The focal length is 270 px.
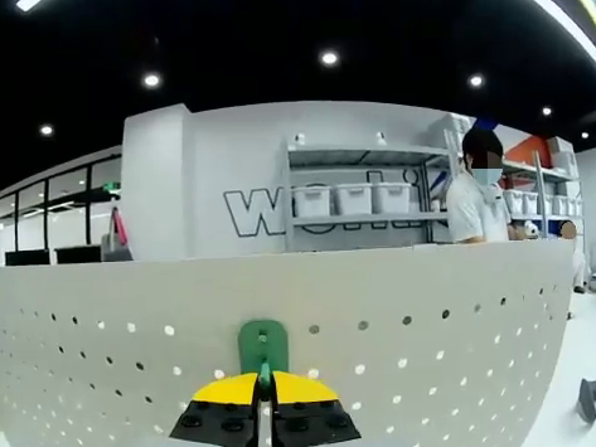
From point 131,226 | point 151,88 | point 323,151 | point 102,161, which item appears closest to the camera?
point 323,151

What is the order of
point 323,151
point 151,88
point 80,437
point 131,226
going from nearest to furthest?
point 80,437 < point 323,151 < point 131,226 < point 151,88

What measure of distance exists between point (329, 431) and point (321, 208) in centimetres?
202.4

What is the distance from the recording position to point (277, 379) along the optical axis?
98mm

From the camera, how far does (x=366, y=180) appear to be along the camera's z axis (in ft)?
8.639

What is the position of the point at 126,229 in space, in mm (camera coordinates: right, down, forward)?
(-1637, 29, 2185)

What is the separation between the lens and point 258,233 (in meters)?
2.528

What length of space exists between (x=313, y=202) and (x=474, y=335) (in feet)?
6.399

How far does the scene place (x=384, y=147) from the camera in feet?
6.844

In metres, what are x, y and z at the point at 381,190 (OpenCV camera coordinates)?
(0.662, -0.266, 2.041)

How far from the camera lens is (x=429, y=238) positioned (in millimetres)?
2578

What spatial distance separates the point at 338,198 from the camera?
6.851 feet

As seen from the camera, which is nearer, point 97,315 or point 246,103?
point 97,315

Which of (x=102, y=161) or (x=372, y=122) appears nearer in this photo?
(x=372, y=122)

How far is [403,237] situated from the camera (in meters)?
2.578

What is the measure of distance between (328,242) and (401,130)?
1560 mm

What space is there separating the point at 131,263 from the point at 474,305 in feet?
0.660

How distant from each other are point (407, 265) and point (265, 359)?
87 mm

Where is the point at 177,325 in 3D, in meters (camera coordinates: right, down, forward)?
(-0.064, 0.054, 0.123)

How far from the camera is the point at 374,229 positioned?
100.85 inches

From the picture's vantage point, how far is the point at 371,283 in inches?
5.05

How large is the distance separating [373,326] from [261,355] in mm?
60

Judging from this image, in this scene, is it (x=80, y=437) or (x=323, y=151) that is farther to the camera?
(x=323, y=151)
